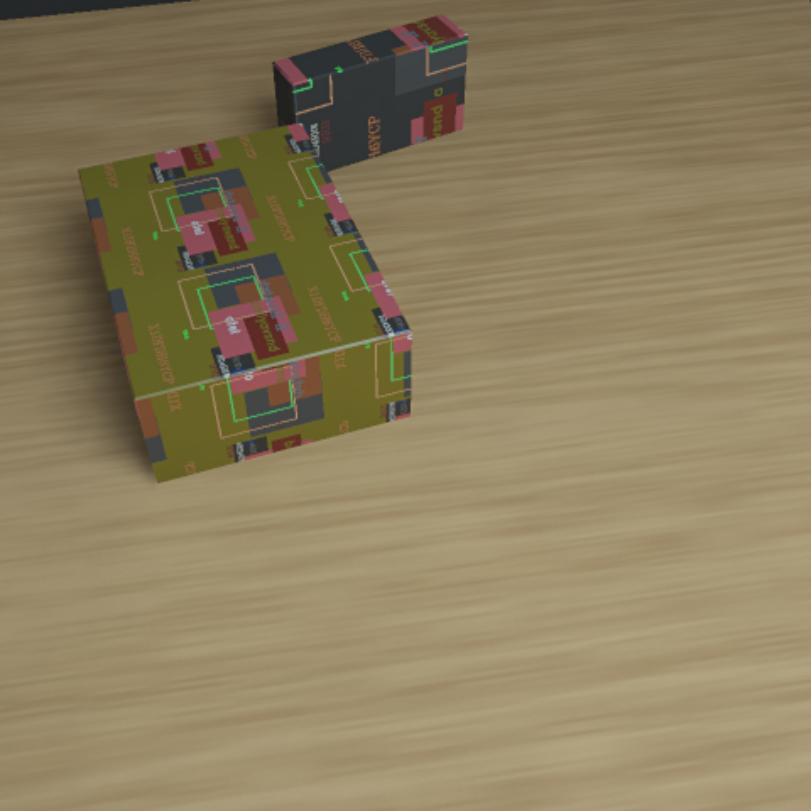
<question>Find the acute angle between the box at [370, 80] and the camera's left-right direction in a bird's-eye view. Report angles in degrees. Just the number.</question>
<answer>28</answer>
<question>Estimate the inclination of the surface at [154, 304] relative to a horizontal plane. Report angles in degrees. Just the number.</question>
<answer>0</answer>
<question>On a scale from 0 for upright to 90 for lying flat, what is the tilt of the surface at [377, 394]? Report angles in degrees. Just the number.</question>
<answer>0</answer>
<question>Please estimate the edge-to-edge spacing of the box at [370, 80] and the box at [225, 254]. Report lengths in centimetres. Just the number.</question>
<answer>2.1</answer>
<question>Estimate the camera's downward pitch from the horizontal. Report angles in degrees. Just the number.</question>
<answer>48</answer>
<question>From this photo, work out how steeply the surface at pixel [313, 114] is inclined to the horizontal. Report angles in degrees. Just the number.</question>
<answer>90</answer>
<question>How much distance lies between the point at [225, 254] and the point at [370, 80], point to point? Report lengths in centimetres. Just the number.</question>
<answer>14.3</answer>
